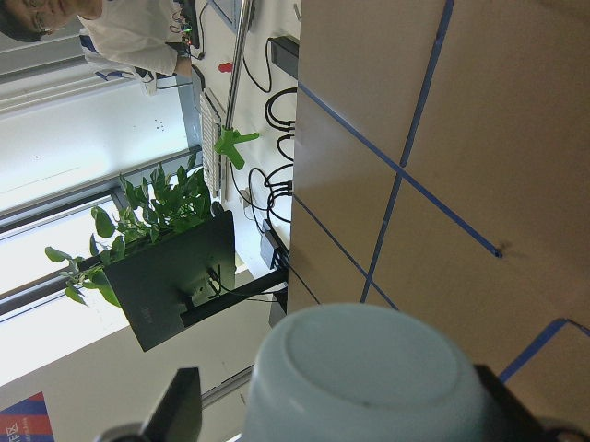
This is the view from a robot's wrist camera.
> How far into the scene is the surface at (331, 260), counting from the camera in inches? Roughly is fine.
32 in
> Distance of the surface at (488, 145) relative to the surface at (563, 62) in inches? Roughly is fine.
4 in
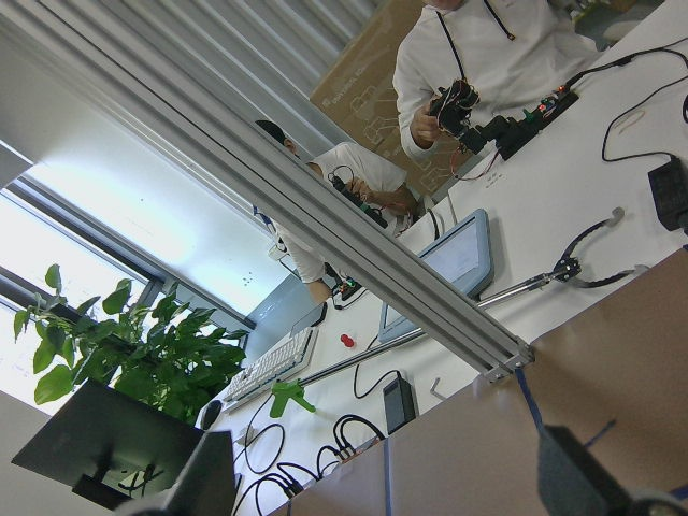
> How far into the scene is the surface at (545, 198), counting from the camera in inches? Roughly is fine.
37 in
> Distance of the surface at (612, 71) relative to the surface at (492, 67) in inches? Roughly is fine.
16 in
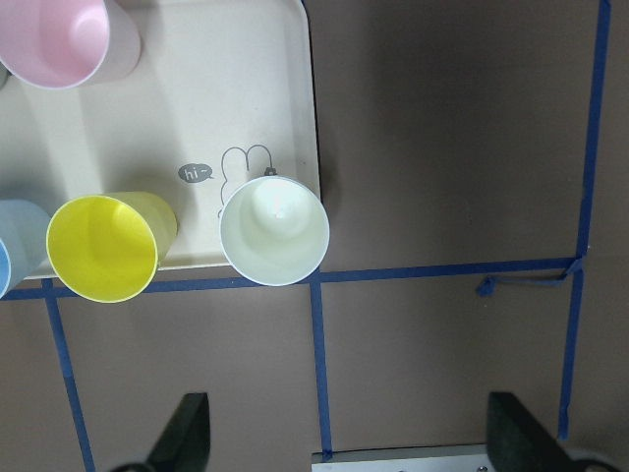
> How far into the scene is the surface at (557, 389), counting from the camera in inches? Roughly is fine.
18 in
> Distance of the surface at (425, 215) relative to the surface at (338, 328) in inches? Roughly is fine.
5 in
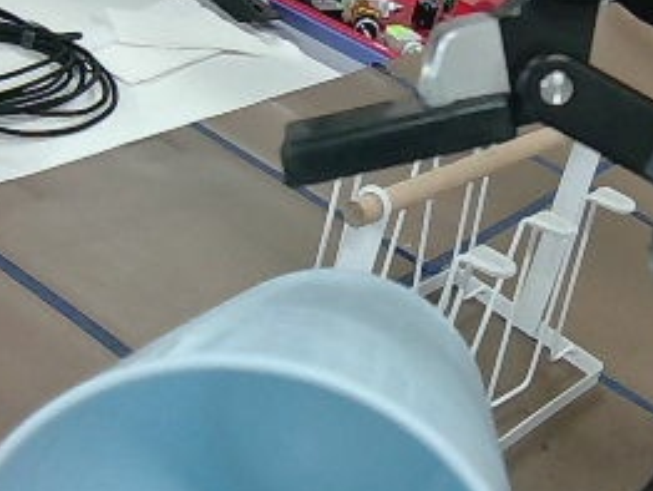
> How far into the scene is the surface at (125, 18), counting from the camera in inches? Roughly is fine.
49 in
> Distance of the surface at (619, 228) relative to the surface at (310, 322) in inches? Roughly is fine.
32 in
